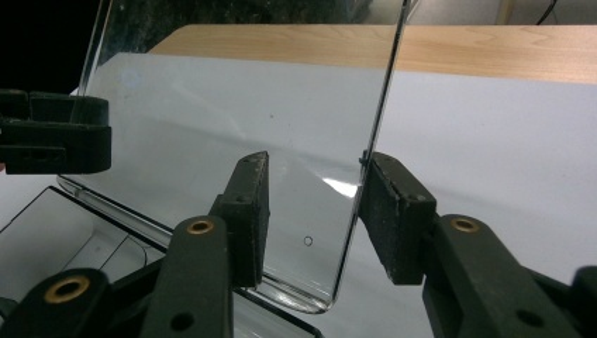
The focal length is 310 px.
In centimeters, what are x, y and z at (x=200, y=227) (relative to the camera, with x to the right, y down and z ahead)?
(-2.2, 1.4, 7.0)

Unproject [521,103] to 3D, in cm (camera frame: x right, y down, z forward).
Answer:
(13.1, -3.8, 17.8)

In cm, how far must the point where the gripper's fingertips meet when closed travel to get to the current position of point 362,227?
5.5

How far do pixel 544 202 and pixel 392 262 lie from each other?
0.110 metres

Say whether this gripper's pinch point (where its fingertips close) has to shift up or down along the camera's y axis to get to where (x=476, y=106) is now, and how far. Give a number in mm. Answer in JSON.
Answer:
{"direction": "up", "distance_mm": 45}

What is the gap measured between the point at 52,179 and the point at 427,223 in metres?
0.318

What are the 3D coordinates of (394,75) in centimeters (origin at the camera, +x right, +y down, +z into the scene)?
(7.3, -7.0, 22.9)

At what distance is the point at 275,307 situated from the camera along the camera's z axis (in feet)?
0.315

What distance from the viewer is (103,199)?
150mm

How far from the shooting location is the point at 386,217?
0.078 m

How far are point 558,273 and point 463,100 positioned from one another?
0.111 metres

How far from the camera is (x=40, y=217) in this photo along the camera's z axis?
0.572 ft

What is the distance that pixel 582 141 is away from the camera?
0.153 meters

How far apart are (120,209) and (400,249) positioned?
0.433 feet

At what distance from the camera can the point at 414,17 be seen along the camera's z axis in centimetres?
147.5

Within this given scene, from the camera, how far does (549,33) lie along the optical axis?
235 millimetres

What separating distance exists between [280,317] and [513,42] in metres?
0.271

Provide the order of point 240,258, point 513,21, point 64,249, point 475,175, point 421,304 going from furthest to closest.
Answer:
point 513,21 → point 64,249 → point 475,175 → point 421,304 → point 240,258

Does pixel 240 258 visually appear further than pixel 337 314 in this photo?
No

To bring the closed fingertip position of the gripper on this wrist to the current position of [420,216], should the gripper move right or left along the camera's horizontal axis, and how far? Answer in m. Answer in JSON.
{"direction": "right", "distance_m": 0.019}

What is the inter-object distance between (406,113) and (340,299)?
125 millimetres

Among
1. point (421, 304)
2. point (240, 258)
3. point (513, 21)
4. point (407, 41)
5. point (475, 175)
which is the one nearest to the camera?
point (240, 258)

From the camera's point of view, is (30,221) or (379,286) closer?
(379,286)

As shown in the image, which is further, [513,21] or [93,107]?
[513,21]

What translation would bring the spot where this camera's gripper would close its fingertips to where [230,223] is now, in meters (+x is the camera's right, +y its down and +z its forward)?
(-0.025, 0.006, -0.040)

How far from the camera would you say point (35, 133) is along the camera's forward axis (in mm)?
133

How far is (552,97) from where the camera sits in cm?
17.4
